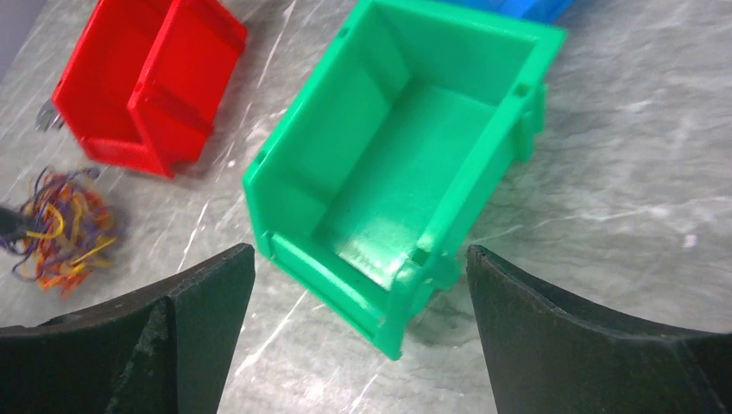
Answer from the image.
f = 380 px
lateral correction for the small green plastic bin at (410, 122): right 0.033 m
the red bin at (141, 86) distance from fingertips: 0.249 m
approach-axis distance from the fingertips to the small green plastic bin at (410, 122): 0.143 m
